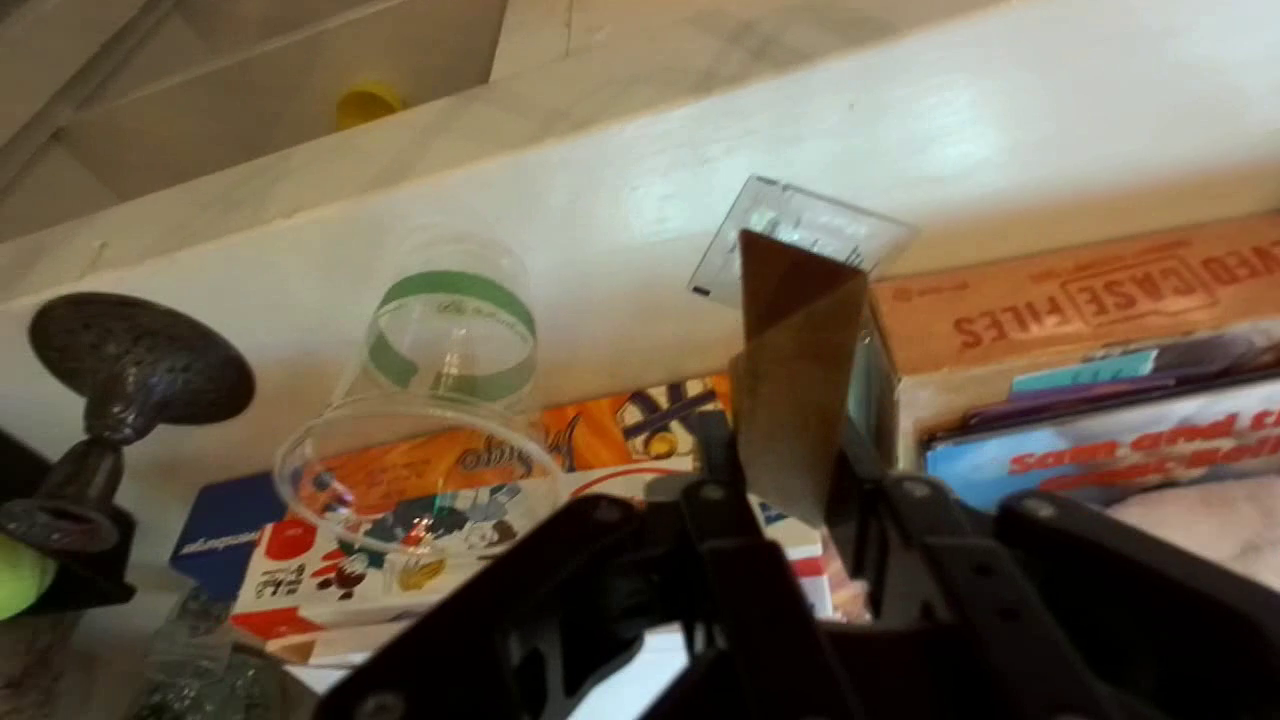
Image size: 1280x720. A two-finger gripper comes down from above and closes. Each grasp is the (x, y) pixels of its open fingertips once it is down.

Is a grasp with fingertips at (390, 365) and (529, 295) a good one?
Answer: No

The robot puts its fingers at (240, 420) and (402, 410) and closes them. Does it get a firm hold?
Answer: Yes

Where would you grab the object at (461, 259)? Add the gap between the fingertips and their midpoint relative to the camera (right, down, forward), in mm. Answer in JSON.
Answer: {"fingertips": [[308, 344], [335, 479]], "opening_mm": 78, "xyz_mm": [-113, 20, 258]}

